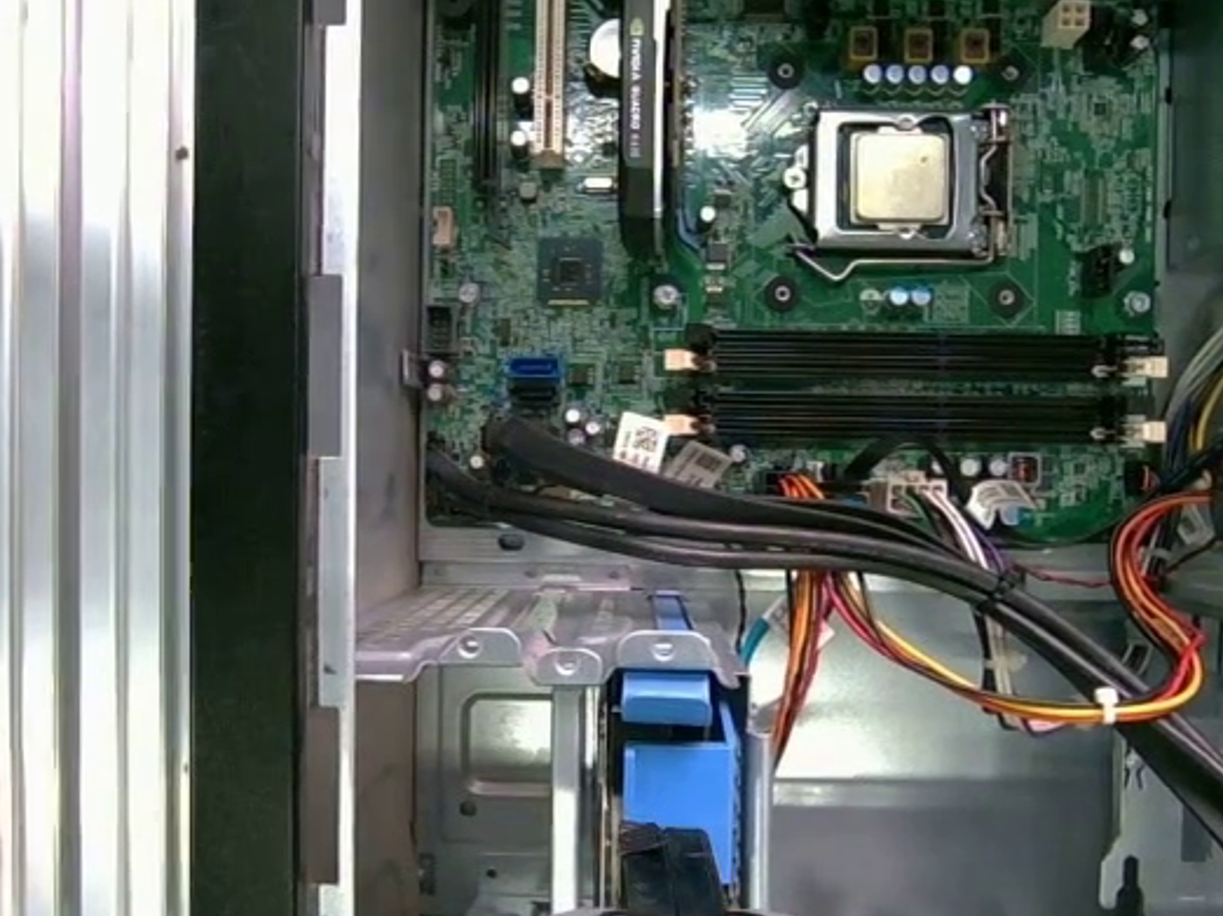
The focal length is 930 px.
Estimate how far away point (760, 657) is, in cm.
32.9
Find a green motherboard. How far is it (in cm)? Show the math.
Position in the image: (971, 212)
Edges: (430, 216), (1156, 233)
Span in pixels = √((1156 - 430)² + (233 - 216)²) = 726 px
Physical span ≈ 24.5 cm
Depth = focal length × physical span / span in pixels = 930 × 24.5 / 726 = 31.4 cm
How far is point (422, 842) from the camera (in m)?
0.328
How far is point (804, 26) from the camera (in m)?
0.311
